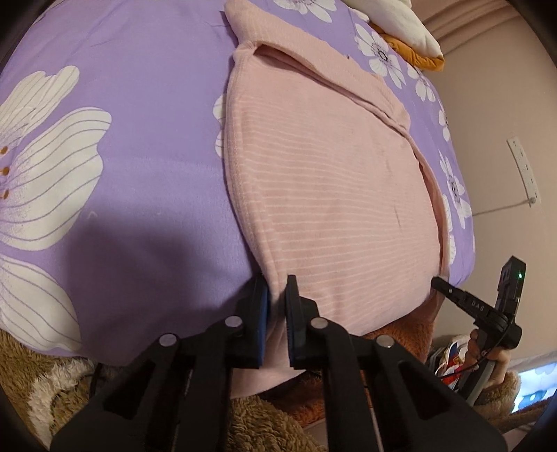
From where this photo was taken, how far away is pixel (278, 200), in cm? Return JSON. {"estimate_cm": 12.6}
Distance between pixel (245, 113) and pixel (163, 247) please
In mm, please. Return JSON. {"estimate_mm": 102}
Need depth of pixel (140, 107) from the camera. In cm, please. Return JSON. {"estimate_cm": 9.7}
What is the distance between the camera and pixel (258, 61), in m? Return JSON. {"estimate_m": 0.157}
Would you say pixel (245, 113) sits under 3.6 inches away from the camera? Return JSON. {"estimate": false}
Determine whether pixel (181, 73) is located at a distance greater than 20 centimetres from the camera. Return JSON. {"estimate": false}
